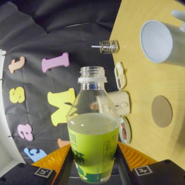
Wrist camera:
Q: Give me the range from the camera to point [144, 83].
(A) 38.7 cm
(B) 27.6 cm
A: A
Q: Of point [139, 161] and point [26, 140], which has the smaller depth?
(A) point [139, 161]
(B) point [26, 140]
A: A
Q: Which is further into the scene, point [94, 100] or the round brown coaster at [162, 111]?
(A) the round brown coaster at [162, 111]
(B) point [94, 100]
A: A
Q: distance from camera to point [167, 78]?
(A) 22.0 cm
(B) 41.7 cm
(C) 11.6 cm
(D) 6.1 cm
A: A
Q: Who's farther from the camera here, point [91, 169] or point [172, 123]?
(A) point [91, 169]
(B) point [172, 123]
A: B
Q: Checking: how far is the round brown coaster at [162, 111] from point [172, 123]?
(A) 1.7 cm
(B) 2.7 cm
(C) 7.0 cm
(D) 4.3 cm
A: C
Q: Based on this photo, what's the distance between point [144, 83] and point [139, 161]?
(A) 14.9 cm
(B) 23.9 cm
(C) 38.2 cm
A: C
Q: Estimate the distance that separates point [94, 100] and point [26, 140].
(A) 523.3 cm
(B) 59.8 cm
(C) 123.2 cm
(D) 253.9 cm
A: C
